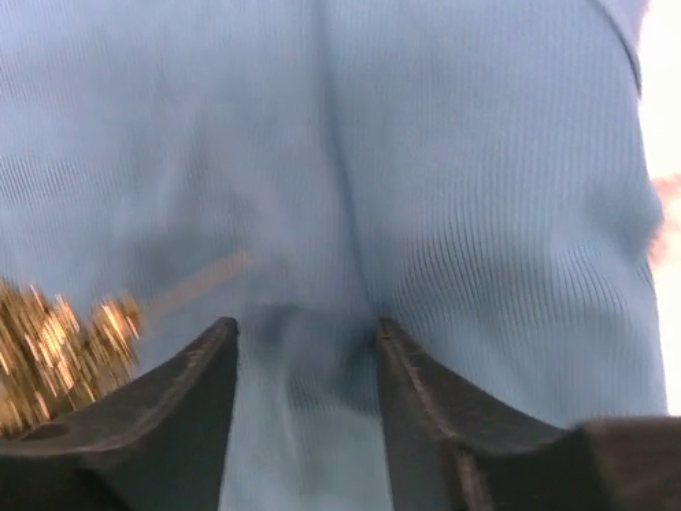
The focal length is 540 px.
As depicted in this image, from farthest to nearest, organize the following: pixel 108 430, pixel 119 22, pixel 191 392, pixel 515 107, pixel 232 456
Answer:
pixel 232 456, pixel 119 22, pixel 515 107, pixel 191 392, pixel 108 430

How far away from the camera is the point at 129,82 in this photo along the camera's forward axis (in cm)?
15.3

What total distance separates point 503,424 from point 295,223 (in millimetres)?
87

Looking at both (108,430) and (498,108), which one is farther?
(498,108)

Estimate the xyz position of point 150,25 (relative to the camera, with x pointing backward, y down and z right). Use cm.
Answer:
(-14.8, -6.4, -5.3)

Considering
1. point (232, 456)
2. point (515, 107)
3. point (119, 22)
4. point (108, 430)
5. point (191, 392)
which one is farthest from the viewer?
point (232, 456)

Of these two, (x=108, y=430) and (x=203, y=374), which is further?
(x=203, y=374)

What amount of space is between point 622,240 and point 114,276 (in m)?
0.14

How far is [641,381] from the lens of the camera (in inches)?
5.14

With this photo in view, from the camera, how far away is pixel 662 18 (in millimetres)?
123

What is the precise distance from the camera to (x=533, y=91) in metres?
0.12

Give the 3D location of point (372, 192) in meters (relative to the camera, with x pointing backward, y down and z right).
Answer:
(-0.139, -0.016, 0.008)

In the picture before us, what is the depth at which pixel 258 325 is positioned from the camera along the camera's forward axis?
16.0 centimetres

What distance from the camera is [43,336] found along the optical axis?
0.348ft

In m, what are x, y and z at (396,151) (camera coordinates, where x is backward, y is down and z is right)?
(-0.135, -0.026, 0.014)

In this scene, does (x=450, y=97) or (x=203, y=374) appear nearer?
(x=203, y=374)

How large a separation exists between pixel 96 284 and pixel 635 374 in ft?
0.51

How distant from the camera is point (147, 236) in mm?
163

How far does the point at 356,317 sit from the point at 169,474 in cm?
7.5

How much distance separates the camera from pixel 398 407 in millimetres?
106

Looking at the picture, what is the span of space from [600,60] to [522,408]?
87 millimetres

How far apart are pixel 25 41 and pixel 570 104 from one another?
154 mm

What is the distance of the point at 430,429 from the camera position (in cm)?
7.5
